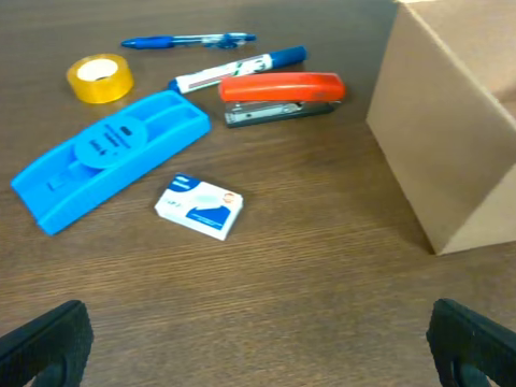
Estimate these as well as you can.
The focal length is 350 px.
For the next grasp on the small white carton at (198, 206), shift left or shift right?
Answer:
Should be left.
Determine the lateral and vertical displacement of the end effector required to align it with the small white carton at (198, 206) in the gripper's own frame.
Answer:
Move the gripper 4.3 centimeters to the left and 3.7 centimeters down.
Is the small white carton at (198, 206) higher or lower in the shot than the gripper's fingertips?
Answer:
The small white carton at (198, 206) is higher in the shot.
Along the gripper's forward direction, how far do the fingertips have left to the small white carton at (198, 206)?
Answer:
Roughly 13.4 centimeters ahead of the tips.
